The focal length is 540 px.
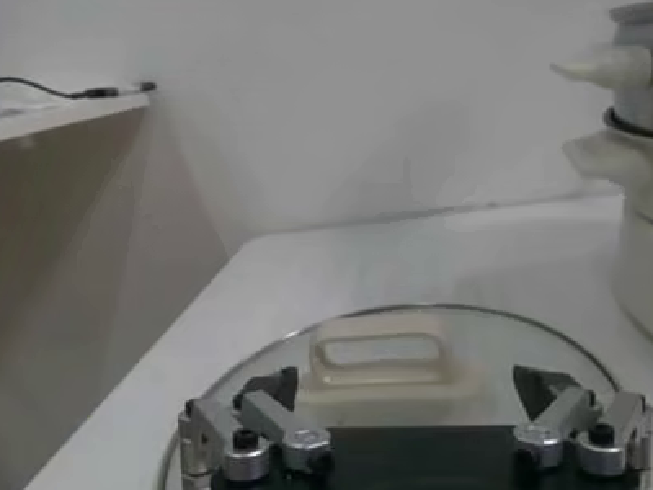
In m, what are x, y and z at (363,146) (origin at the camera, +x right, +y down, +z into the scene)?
(0.048, -0.125, 0.683)

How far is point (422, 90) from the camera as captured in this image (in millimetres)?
647

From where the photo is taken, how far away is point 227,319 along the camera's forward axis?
0.517 m

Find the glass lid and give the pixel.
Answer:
[390, 369]

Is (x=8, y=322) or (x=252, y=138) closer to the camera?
(x=252, y=138)

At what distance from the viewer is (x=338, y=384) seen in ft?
1.079

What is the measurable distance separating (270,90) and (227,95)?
0.184ft

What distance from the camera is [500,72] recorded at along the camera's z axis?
0.622m

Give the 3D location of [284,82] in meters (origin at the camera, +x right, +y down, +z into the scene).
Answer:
(-0.050, -0.202, 0.677)

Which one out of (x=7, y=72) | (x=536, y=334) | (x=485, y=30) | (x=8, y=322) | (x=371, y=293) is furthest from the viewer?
(x=8, y=322)

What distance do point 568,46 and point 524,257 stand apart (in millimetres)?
269

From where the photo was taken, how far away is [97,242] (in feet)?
2.623

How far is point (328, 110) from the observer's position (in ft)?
2.223

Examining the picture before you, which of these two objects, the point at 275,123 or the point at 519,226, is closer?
the point at 519,226

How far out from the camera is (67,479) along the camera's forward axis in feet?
1.142

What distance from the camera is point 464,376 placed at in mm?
309

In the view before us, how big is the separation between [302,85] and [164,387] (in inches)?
16.03

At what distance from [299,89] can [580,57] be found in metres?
0.413
